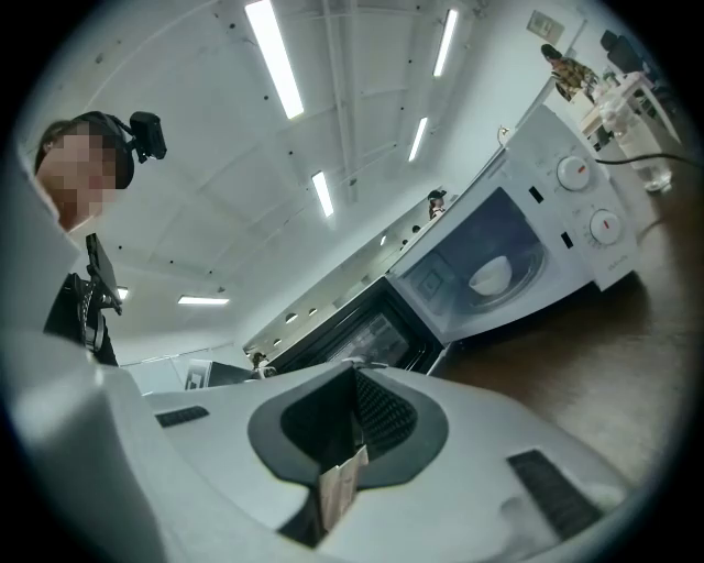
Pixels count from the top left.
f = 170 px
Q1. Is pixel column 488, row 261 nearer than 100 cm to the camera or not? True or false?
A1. True.

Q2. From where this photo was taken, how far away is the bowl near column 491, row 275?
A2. About 27.2 cm.

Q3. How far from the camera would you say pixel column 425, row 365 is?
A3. About 32.9 cm.

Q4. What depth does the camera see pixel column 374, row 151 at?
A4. About 325.4 cm.

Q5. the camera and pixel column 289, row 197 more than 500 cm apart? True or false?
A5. False.

